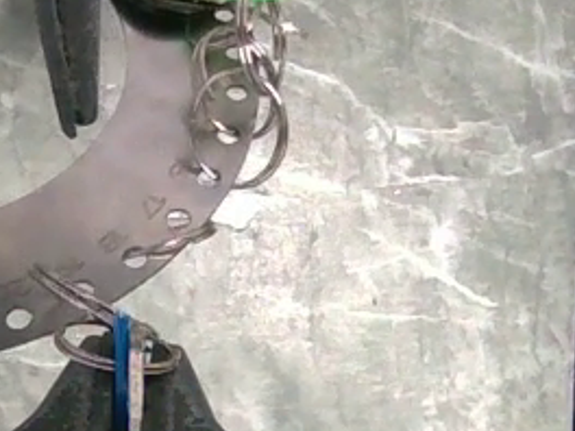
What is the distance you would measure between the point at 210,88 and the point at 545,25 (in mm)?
145

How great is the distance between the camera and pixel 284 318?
0.901 feet

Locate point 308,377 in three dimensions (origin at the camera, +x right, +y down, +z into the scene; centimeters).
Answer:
(0.5, 4.8, 28.1)

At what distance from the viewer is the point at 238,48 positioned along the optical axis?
0.183m

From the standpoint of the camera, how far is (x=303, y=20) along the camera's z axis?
26.2 cm

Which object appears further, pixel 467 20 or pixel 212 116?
pixel 467 20

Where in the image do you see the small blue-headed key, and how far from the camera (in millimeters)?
(125, 373), 120 millimeters

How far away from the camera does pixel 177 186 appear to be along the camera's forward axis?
17.0 cm

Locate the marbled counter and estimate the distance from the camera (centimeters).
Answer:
(436, 155), 28.4 centimeters

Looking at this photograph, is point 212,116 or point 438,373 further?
point 438,373

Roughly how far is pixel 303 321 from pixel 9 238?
0.133 metres

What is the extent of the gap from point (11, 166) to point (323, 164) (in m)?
0.088

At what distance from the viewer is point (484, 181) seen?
0.958 ft

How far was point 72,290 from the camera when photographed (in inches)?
6.00

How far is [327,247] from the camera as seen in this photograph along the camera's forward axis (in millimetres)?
276

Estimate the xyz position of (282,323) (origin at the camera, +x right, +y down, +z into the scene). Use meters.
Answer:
(-0.002, 0.031, 0.275)

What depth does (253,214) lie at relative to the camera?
0.266 metres

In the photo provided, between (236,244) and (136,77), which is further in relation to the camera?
(236,244)
